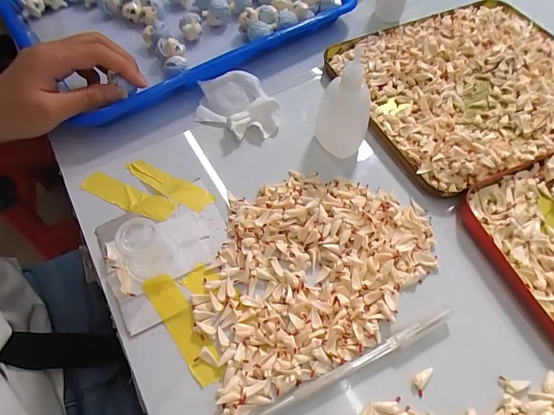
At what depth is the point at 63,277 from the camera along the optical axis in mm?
427

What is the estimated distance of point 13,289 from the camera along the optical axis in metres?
0.372

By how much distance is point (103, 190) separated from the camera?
11.43 inches

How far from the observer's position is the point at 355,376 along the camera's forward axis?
0.737 feet

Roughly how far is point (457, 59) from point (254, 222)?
0.909ft

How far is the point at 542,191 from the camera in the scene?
288mm

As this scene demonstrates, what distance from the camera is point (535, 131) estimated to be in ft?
1.038

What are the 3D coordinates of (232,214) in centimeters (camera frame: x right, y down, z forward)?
(-3.5, 0.5, 27.8)

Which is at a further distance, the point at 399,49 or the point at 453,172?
the point at 399,49

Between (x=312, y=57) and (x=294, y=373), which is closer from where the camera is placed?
(x=294, y=373)

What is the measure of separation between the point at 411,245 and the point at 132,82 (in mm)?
269

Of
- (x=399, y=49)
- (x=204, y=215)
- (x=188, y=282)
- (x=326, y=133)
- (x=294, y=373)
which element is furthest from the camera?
(x=399, y=49)

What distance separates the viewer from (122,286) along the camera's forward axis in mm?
244

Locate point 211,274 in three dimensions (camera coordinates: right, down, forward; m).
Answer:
(-0.047, 0.048, 0.252)

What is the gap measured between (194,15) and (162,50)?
62 mm

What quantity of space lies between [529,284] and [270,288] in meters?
0.181

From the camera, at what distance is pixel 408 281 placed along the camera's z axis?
251 mm

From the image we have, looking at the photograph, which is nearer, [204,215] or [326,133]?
[204,215]

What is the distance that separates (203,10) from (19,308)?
0.368 metres

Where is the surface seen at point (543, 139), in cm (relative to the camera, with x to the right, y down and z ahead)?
(23.4, -6.0, 30.9)

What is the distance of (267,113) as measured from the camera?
317mm

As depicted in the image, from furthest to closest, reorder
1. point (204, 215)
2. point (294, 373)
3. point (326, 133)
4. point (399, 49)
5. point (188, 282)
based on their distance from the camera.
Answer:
point (399, 49) > point (326, 133) > point (204, 215) > point (188, 282) > point (294, 373)

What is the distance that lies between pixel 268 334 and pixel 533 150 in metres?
0.274
